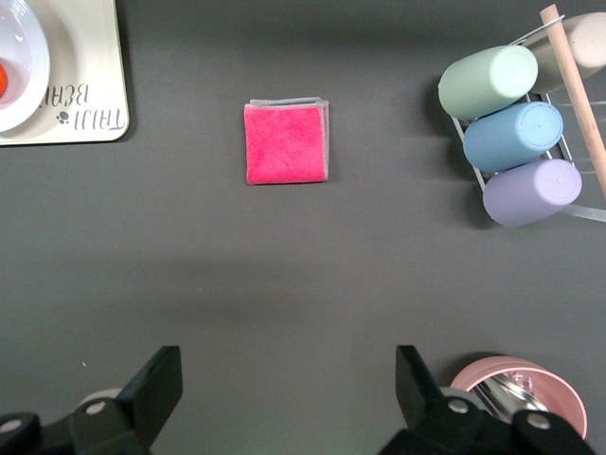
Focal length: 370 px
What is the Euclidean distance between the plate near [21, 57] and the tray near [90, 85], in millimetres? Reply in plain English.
The distance is about 107 mm.

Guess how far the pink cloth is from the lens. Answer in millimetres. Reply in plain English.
Around 531 mm.

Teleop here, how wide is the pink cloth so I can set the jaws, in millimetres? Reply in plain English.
Best guess: 121 mm.

